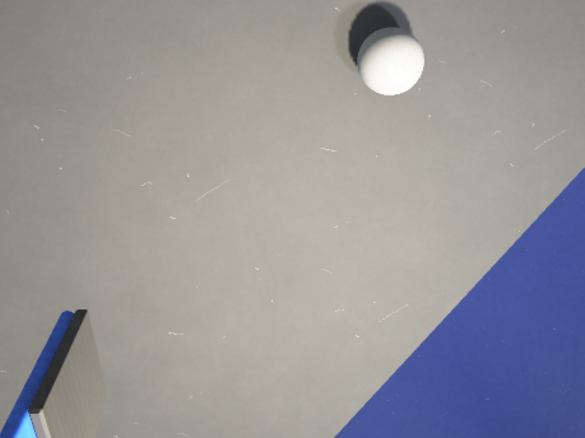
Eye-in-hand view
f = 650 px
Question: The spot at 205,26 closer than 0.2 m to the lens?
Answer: nope

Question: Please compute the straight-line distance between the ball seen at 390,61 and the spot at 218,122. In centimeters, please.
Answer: about 11.2 cm

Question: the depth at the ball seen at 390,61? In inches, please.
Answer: about 14.6 in

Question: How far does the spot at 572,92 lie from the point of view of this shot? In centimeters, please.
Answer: about 44.1 cm

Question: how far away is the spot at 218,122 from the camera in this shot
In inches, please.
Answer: about 16.0 in

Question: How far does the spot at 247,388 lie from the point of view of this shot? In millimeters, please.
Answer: about 489 mm

